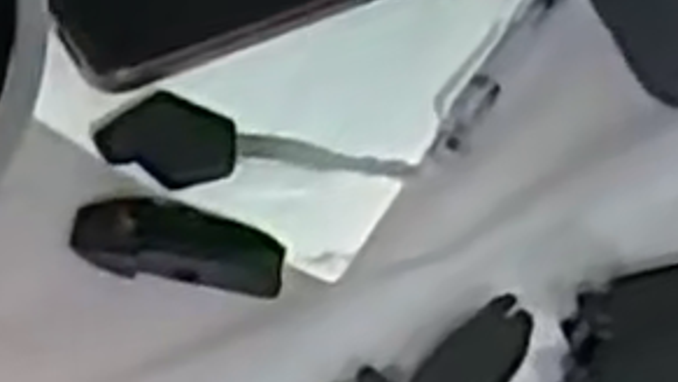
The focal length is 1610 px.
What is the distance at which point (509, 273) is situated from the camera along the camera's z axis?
41.4 centimetres

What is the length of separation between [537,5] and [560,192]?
2.61 inches

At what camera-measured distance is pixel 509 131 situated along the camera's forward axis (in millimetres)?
448

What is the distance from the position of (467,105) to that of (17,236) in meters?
0.13

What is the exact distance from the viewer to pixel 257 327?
39.3 centimetres

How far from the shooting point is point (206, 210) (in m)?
0.41

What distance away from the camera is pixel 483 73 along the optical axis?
45.6 centimetres

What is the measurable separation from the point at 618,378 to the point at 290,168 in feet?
0.32

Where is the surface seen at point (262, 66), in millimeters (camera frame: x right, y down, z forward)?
(-21, -34, 441)

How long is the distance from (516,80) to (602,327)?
0.08 metres

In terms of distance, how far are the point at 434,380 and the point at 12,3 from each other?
135 millimetres

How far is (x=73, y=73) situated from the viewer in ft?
1.38

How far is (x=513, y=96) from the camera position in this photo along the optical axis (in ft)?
1.49

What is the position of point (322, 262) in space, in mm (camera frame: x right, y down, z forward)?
(-4, 18, 410)

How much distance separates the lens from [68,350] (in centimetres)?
38.3

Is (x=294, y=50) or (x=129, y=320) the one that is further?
(x=294, y=50)

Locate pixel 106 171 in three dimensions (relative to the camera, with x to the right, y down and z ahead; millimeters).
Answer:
(-60, -5, 410)

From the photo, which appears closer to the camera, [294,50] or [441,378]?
[441,378]

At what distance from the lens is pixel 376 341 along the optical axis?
0.39 m

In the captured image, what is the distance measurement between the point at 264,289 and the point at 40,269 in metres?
0.06
